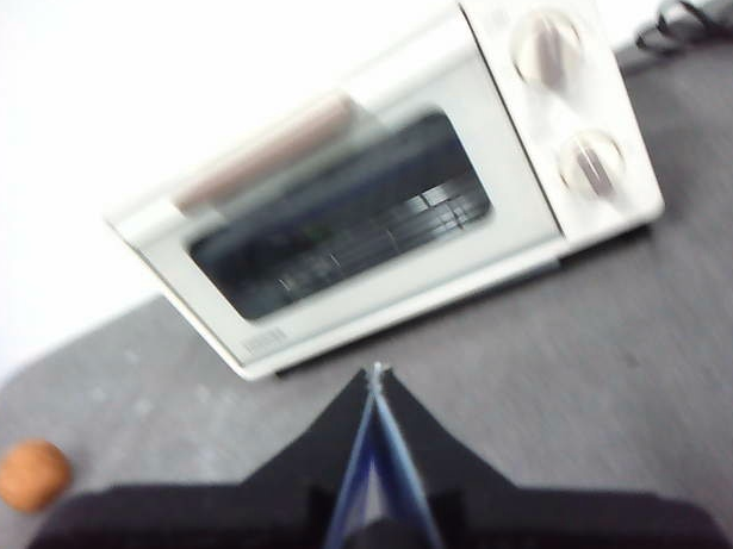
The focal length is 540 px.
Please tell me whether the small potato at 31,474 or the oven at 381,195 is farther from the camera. the small potato
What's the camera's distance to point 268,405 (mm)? approx. 472 mm
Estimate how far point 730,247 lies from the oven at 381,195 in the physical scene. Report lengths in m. approx. 0.225 m
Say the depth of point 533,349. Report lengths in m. approx. 0.355 m
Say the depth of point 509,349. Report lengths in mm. approx. 367 mm
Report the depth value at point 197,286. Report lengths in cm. approx. 43.1 cm
